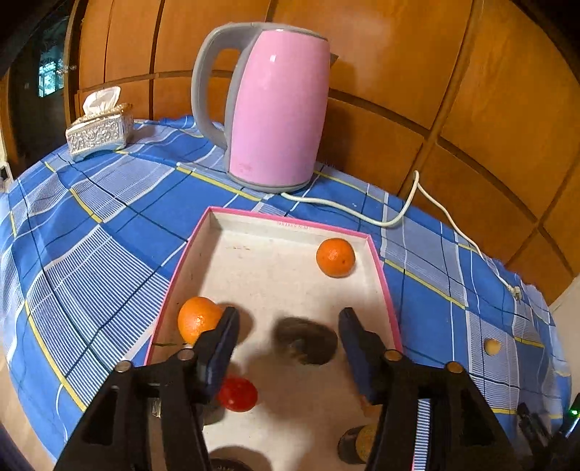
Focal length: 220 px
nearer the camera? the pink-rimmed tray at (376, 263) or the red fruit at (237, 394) The nearer one is the red fruit.
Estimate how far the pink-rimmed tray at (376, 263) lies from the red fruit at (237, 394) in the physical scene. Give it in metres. Close to 0.181 m.
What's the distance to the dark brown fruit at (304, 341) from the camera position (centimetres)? It's 17.7 cm away.
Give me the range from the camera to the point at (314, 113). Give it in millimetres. About 254 mm from the camera.
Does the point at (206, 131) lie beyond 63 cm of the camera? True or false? False.
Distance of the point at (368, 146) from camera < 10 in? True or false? False.
